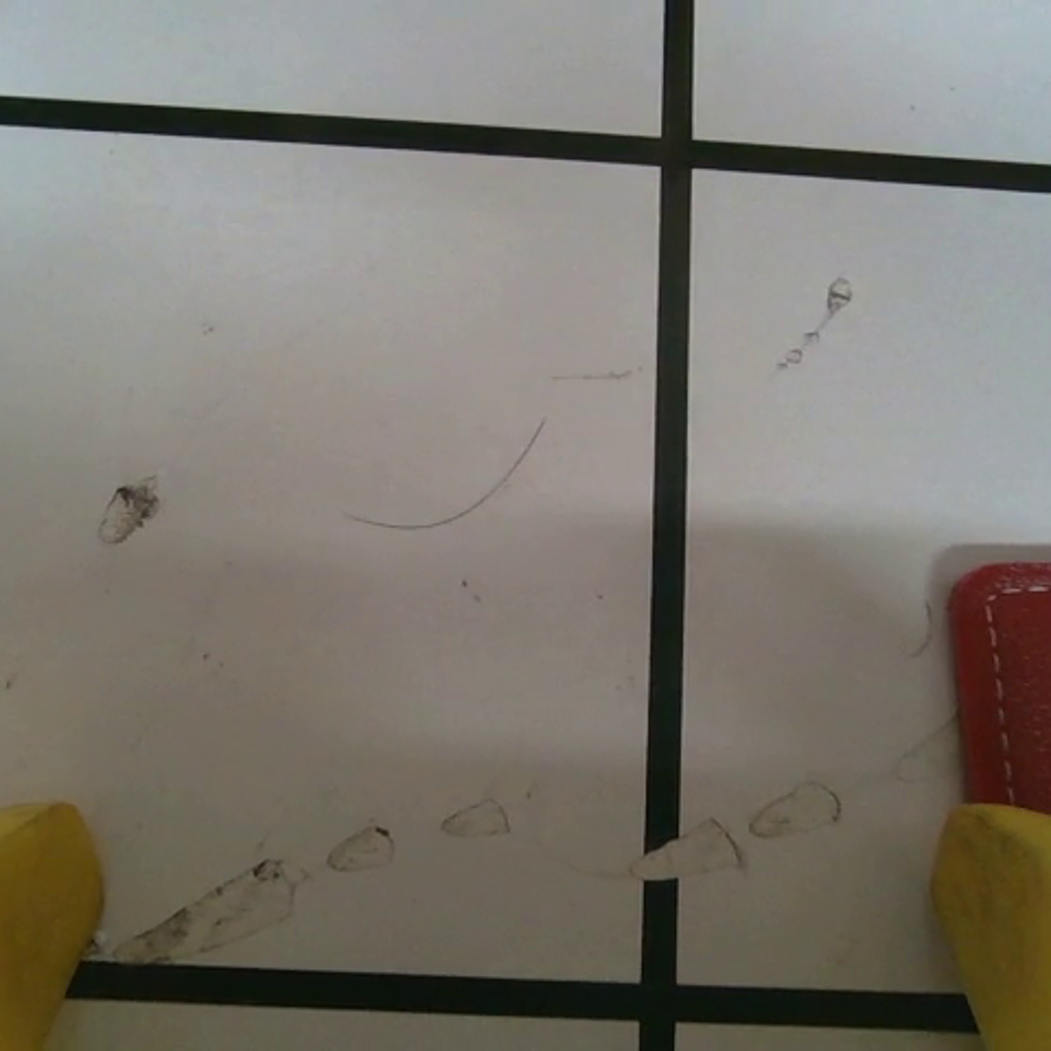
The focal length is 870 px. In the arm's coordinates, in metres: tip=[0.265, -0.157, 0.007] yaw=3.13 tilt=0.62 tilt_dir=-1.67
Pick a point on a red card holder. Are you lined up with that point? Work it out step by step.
Red card holder: at (1021, 614)
Spot straight below the gripper: (511, 842)
Offset right in the image ≈ 0.058 m
Offset up in the image ≈ 0.025 m
Image right, in the arm's axes = (cos(yaw), sin(yaw)) = (cos(3.13), sin(3.13)) = (-1.000, 0.012)
Image up, in the arm's axes = (-sin(yaw), cos(yaw)) = (-0.012, -1.000)
Move = offset right * image right + offset up * image up = 0.058 * (-1.000, 0.012) + 0.025 * (-0.012, -1.000) = (-0.058, -0.024) m
Target = tip + move = (0.265, -0.157) + (-0.058, -0.024) = (0.207, -0.181) m
Distance to move = sqrt((-0.058)^2 + (-0.024)^2) = 0.063 m
Lined up (within 0.02 m)? 0.063 >= 0.02, so no
